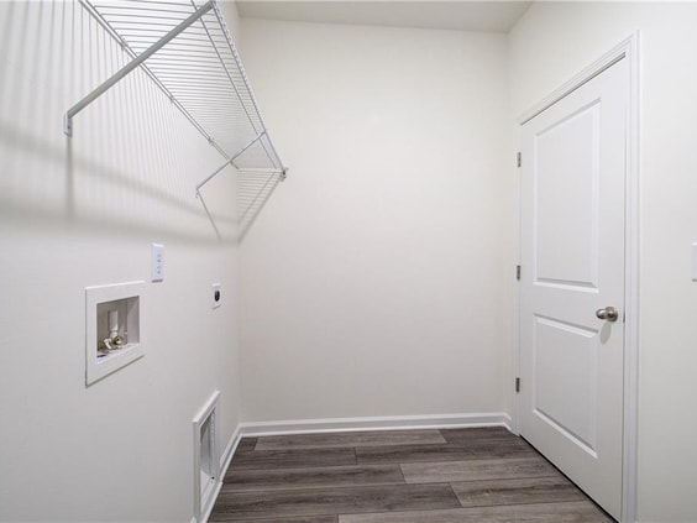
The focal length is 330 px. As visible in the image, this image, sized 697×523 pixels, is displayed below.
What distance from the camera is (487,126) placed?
2247 mm

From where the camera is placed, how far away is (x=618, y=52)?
1415mm

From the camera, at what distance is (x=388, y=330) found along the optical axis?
2.20 m

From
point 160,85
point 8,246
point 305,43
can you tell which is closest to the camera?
point 8,246

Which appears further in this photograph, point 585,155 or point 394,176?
point 394,176

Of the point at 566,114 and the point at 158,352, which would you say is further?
the point at 566,114

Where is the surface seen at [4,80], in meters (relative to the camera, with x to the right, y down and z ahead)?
(-0.56, -0.29, 0.52)

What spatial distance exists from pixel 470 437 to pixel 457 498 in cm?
60

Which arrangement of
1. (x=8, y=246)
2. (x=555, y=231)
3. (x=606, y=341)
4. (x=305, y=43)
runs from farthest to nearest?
1. (x=305, y=43)
2. (x=555, y=231)
3. (x=606, y=341)
4. (x=8, y=246)

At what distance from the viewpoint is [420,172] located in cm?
221

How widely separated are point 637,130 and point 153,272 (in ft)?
6.24

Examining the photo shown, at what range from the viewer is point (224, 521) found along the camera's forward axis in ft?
4.71

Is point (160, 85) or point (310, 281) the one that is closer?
point (160, 85)

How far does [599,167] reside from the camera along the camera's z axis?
60.1 inches

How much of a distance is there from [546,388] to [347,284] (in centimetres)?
131

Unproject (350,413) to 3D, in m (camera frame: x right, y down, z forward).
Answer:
(0.01, 1.02, 2.18)

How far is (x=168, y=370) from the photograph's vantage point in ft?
3.68

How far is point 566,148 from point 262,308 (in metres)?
1.97

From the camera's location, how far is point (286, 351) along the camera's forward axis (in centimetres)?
215

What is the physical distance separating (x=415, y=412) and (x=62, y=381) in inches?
80.1

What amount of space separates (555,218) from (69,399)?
6.94 feet

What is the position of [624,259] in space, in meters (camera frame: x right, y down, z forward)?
(1.17, -0.01, 1.40)

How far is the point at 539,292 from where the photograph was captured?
6.34 ft
